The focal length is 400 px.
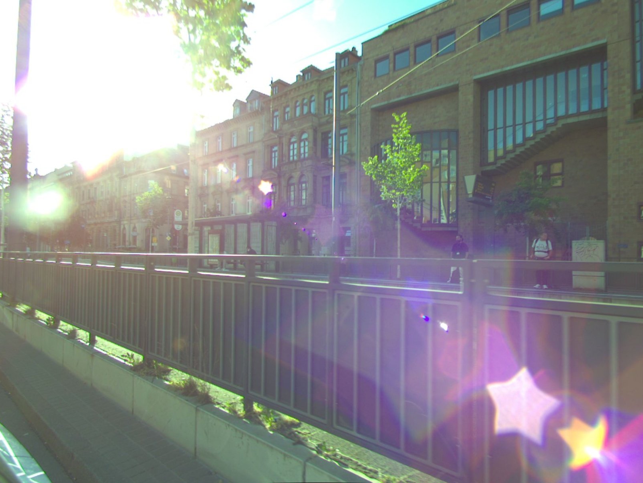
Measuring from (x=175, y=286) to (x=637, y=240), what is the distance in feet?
74.5

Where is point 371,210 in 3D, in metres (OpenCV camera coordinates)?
(3.47, -2.07, 27.57)

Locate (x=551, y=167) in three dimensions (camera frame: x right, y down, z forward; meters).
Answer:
(15.45, -4.82, 26.99)

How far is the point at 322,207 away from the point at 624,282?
86.2 ft

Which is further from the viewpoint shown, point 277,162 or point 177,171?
point 177,171

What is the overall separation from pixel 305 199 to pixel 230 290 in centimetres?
2381

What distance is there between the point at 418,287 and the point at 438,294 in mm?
670

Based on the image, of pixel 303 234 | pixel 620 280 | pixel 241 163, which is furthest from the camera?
pixel 241 163

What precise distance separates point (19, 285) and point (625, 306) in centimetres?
1234

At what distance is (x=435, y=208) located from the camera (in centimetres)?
3014

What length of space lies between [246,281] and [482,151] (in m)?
19.3

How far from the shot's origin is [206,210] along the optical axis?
135 feet

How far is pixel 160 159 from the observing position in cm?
6205

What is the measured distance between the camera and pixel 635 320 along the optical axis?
304 inches

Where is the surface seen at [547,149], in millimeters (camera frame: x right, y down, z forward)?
(15226, -6035, 27035)

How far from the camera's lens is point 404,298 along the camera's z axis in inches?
448

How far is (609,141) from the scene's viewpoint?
2179 cm

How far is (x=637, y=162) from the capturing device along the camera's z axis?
20907 millimetres

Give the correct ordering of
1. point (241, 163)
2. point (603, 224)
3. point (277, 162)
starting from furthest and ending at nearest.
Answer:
1. point (241, 163)
2. point (277, 162)
3. point (603, 224)

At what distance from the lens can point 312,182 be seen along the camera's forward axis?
116 ft

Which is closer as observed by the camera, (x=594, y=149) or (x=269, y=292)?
(x=269, y=292)

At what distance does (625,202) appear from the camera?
2126cm

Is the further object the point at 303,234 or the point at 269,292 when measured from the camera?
the point at 303,234
